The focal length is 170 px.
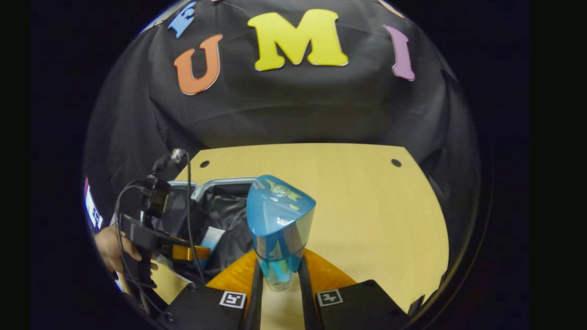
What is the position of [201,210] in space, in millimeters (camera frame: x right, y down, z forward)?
(-268, 148, 404)

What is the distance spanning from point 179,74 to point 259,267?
3.290ft

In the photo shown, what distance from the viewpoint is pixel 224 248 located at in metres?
0.324

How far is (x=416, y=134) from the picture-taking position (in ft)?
2.024

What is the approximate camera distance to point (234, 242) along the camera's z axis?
0.336m

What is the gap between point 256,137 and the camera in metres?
0.766

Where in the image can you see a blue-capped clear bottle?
(279,229)

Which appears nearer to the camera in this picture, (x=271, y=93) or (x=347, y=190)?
(x=347, y=190)

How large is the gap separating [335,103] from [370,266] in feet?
2.039

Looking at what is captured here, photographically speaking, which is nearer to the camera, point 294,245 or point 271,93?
point 294,245

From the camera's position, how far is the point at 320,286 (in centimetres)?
7.5

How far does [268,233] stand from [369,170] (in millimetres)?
540

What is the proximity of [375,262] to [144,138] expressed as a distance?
1.345 m

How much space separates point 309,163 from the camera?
0.589m

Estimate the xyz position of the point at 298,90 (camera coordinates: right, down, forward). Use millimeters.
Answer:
(26, -330, 577)

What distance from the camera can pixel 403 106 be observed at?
546 mm

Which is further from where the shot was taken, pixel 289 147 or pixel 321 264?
pixel 289 147

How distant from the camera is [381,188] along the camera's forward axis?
1.493ft
